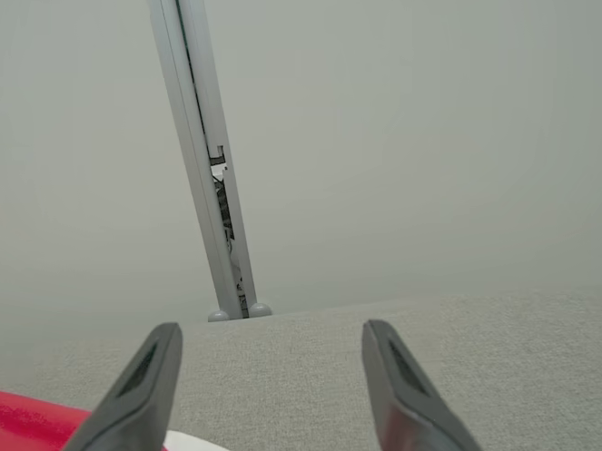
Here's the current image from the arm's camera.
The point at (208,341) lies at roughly 15.7 inches from the camera.
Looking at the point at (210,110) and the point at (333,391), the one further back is the point at (210,110).
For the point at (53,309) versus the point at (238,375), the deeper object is the point at (53,309).
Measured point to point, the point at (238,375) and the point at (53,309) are 20.6 inches apart.
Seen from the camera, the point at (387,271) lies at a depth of 29.0 inches.
